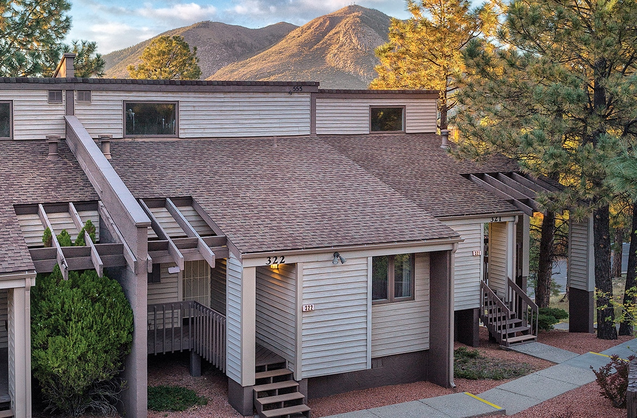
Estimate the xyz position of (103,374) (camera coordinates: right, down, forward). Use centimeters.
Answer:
(-351, 271, 1073)

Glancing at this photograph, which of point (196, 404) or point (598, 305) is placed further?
point (598, 305)

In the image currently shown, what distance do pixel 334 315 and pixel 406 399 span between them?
7.16ft

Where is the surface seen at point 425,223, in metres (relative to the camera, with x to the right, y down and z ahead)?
(2.22, 0.30, 13.62)

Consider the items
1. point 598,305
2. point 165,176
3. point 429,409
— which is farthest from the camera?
point 598,305

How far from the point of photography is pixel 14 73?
2508 centimetres

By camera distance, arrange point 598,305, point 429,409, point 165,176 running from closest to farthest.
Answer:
1. point 429,409
2. point 165,176
3. point 598,305

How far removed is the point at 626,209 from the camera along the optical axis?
1984 centimetres

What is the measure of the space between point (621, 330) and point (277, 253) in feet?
37.5

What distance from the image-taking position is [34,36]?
85.5 ft

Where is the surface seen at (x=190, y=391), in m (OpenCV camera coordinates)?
(-2.41, 3.45, 12.40)

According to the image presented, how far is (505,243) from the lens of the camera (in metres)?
17.0

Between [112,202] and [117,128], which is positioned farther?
[117,128]

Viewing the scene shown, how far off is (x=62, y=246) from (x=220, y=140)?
696 cm

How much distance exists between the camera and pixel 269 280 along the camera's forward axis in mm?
12914

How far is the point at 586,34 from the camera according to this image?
1497cm

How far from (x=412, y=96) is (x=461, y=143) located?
3.73m

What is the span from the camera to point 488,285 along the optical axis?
1791 centimetres

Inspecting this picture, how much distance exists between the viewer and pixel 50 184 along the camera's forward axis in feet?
43.4

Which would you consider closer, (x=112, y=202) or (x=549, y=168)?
(x=112, y=202)

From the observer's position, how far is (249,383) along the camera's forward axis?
11586 millimetres

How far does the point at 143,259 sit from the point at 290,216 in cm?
331

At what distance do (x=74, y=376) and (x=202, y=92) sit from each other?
8.95 m
